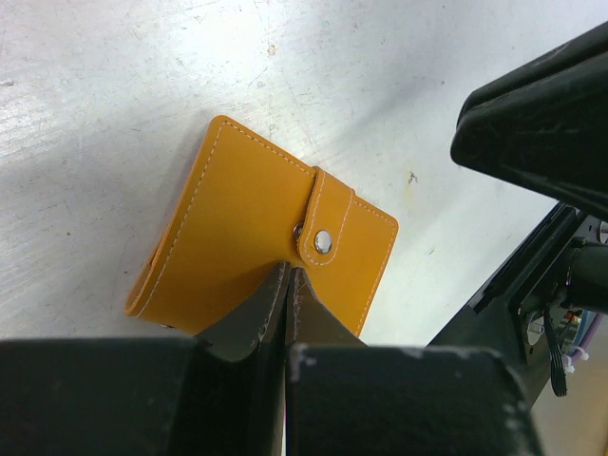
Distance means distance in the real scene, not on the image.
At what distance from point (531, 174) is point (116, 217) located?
0.123 meters

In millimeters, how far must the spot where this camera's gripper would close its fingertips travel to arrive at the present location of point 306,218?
24

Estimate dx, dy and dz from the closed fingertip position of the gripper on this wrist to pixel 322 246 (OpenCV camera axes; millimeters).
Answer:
(13, -11, 5)

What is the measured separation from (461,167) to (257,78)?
0.493 ft

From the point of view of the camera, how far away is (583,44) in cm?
8.2

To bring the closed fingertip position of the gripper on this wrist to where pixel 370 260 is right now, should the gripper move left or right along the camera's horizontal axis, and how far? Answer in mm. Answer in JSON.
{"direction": "right", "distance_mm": 36}

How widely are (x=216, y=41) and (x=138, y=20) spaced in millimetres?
27

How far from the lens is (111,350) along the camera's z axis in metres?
0.033

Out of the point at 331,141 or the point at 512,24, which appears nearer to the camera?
the point at 331,141

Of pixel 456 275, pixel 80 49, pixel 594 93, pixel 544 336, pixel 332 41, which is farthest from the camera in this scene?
pixel 544 336

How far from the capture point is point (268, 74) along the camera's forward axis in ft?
0.501

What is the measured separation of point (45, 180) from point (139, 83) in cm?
4.3

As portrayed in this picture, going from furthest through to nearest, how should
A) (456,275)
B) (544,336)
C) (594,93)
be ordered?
(544,336), (456,275), (594,93)

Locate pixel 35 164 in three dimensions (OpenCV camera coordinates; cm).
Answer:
(-8.0, -2.0, 11.1)

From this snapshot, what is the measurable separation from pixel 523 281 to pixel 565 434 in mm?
221

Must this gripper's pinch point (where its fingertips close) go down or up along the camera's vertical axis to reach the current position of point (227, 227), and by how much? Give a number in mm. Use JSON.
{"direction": "up", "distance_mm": 19}

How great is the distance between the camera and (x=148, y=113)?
0.421ft

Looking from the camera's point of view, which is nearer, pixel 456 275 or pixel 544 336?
pixel 456 275

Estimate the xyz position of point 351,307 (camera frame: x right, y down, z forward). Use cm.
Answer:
(2.3, 3.4, 17.2)

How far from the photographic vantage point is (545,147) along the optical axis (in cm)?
8.1

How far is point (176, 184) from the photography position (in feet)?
0.447

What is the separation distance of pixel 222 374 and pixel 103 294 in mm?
102

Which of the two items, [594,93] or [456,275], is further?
[456,275]

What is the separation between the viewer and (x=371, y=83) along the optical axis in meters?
0.186

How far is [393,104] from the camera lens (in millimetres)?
197

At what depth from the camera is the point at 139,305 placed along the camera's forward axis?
0.398 ft

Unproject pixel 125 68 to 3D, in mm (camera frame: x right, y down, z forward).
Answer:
(-58, -54, 122)
